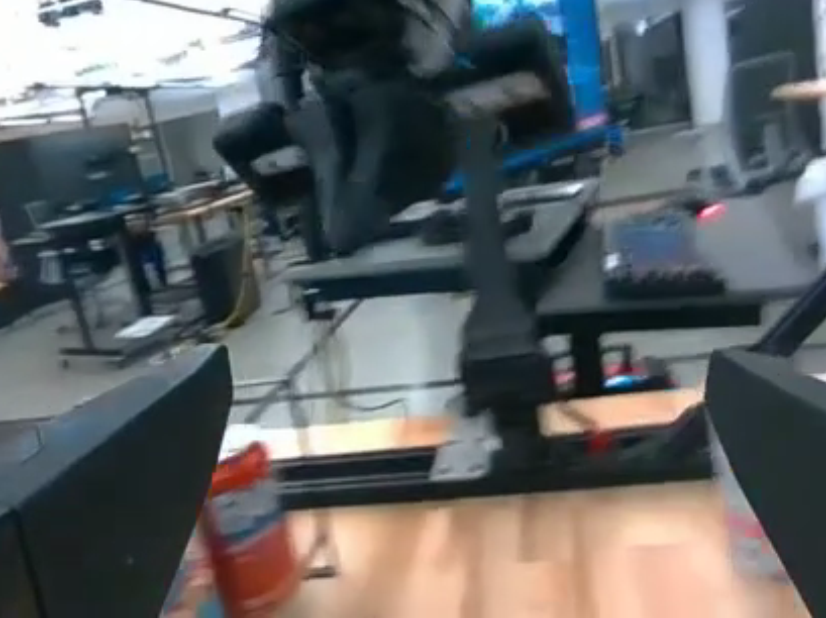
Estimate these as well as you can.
The lateral correction needed for the orange can located at (247, 526) is to the left.
The gripper's remaining advance to be level with the orange can located at (247, 526) is 257 mm.
